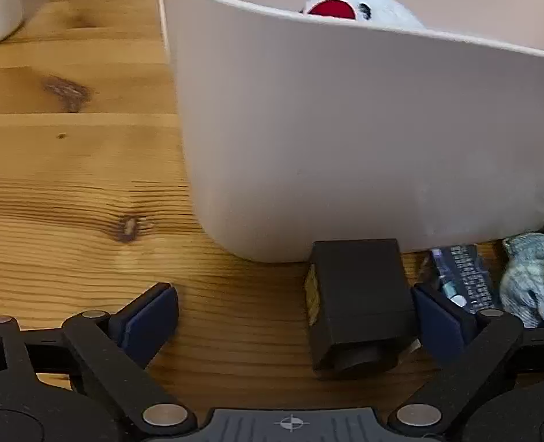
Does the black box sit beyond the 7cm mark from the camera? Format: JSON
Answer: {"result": true}
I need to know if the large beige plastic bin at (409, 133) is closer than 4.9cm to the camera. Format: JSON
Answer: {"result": false}
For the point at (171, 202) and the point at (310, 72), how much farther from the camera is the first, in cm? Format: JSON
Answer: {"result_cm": 10.7}
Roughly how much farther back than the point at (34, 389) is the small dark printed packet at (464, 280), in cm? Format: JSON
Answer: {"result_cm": 9.3}
